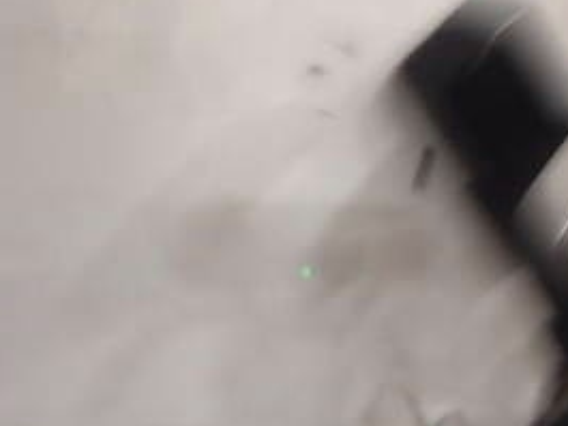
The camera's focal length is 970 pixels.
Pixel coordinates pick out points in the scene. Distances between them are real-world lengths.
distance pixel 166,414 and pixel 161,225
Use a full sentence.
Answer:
The 3D distance between pixel 166,414 and pixel 161,225 comes to 7.3 cm.
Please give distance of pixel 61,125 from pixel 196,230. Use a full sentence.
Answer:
The segment joining pixel 61,125 and pixel 196,230 has a length of 5.8 cm.
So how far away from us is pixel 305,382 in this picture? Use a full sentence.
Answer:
From the viewpoint of this photo, pixel 305,382 is 37.3 cm away.
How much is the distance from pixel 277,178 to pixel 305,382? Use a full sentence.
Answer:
Going straight from pixel 277,178 to pixel 305,382 covers 8.9 cm.
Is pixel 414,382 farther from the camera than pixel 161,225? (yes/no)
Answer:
Yes.
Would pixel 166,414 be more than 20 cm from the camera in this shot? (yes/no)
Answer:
Yes.
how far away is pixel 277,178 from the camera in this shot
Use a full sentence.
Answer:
The distance from the camera to pixel 277,178 comes out to 32.6 cm.
